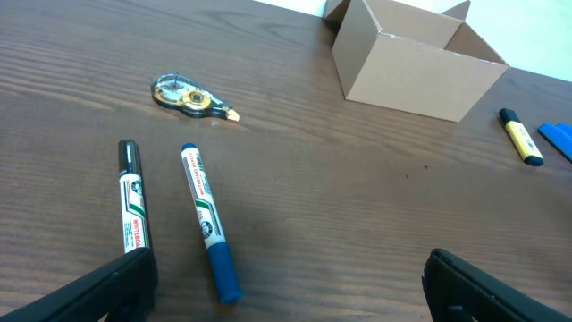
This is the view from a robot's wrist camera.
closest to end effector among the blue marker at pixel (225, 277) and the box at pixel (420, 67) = The blue marker
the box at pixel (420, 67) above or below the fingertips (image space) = Above
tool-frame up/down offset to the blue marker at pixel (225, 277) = 8.4 cm down
